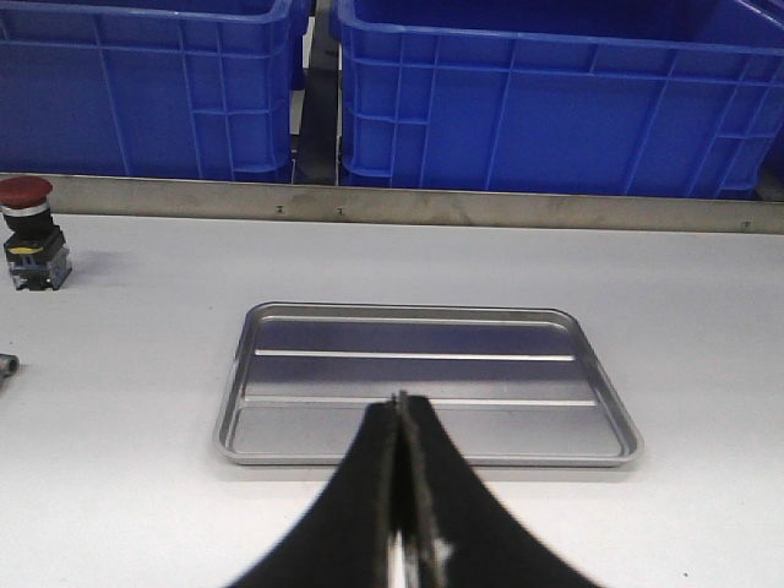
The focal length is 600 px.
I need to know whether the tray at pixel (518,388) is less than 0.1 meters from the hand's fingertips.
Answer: No
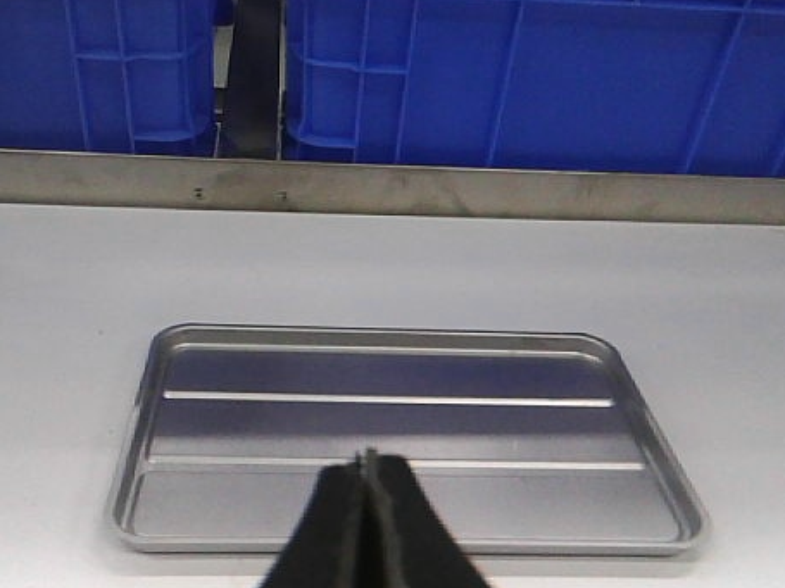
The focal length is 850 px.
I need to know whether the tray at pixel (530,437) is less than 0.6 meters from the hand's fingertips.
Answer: Yes
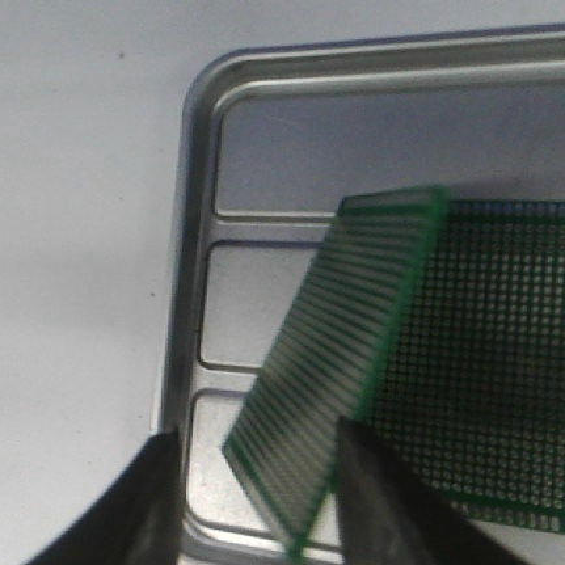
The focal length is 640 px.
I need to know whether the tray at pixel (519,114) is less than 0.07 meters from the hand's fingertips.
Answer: No
